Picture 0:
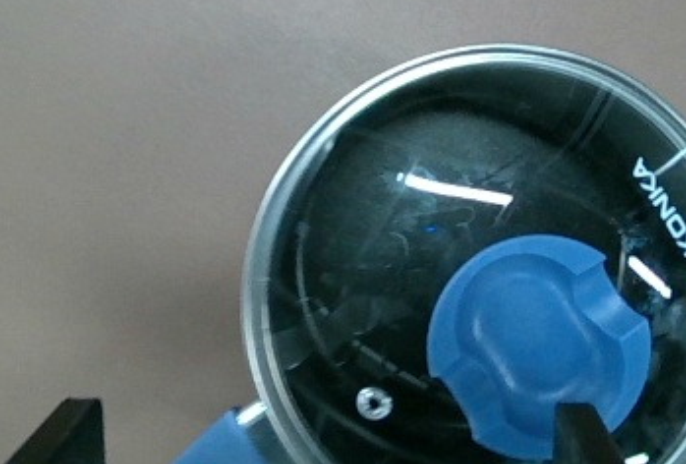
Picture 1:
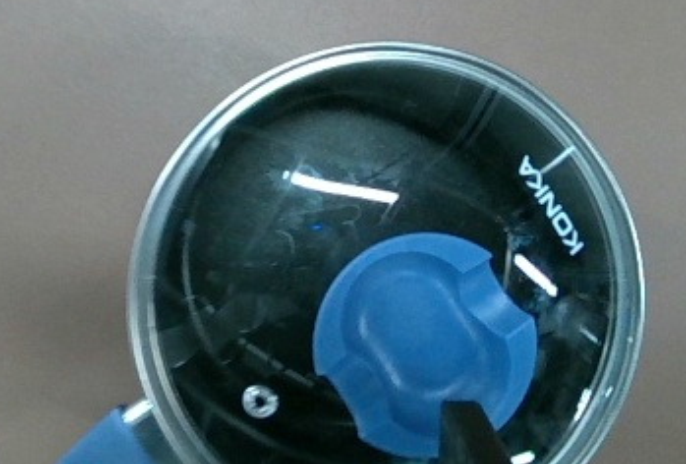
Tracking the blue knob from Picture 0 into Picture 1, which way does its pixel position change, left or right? left
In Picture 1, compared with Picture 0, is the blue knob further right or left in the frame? left
